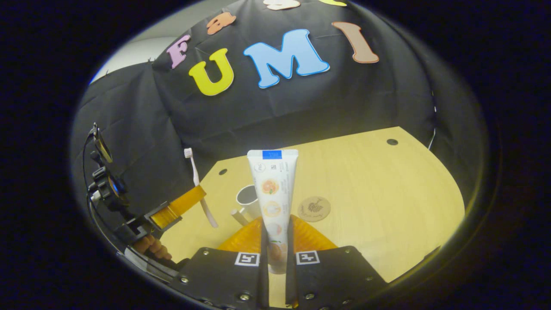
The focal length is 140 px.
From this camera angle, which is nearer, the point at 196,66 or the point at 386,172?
the point at 386,172

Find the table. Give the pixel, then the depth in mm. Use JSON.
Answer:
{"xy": [388, 193], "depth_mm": 281}

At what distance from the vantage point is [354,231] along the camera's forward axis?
24.1 cm

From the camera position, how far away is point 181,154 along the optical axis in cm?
89.1

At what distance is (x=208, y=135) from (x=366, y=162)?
34.73 inches

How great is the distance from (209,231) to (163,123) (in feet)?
2.987

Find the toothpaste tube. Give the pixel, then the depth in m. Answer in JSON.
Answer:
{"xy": [273, 193], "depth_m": 0.099}

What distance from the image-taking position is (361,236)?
0.724 feet

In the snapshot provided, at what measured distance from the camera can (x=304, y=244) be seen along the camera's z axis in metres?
0.082

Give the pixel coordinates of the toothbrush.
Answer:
(196, 178)

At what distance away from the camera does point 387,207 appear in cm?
24.9

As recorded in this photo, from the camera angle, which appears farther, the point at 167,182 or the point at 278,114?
the point at 167,182

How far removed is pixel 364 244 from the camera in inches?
7.83

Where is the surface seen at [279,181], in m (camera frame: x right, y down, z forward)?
(0.002, 0.018, 0.096)

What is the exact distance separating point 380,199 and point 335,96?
20.05 inches

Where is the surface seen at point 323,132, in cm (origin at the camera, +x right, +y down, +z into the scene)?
(24.2, -14.9, 65.3)

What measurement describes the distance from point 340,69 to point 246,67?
17.82 inches

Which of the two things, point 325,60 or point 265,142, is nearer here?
point 325,60

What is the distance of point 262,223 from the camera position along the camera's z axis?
12.0 cm

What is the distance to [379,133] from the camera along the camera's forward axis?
54.2 cm
